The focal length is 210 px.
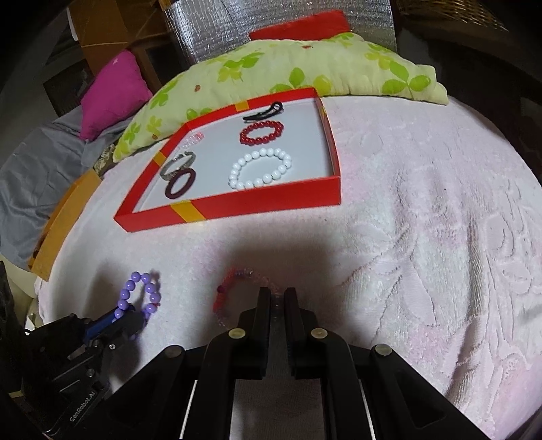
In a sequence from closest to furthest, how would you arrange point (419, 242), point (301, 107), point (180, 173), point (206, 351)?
point (206, 351)
point (419, 242)
point (180, 173)
point (301, 107)

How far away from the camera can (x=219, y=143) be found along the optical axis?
282mm

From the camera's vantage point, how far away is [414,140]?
0.652ft

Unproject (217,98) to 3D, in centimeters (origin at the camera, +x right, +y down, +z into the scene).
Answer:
(-11.8, -29.2, 35.0)

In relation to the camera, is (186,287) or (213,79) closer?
(186,287)

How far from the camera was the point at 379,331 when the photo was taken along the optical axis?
0.103 meters

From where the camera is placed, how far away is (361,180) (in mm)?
174

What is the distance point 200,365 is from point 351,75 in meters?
0.442

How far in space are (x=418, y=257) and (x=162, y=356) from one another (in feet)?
0.514

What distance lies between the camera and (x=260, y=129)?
0.882 ft

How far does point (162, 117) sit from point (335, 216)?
482 mm

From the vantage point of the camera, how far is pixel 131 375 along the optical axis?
0.121 m

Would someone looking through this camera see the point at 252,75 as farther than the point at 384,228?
Yes

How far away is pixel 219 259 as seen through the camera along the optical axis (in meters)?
0.163

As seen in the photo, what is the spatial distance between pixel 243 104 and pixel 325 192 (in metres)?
0.289

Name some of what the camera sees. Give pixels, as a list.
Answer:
- orange box [64, 220]
- red-and-clear bead bracelet [225, 294]

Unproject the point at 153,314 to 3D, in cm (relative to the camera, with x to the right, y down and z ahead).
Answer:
(-10.4, 6.5, 14.9)

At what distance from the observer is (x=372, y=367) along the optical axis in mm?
61
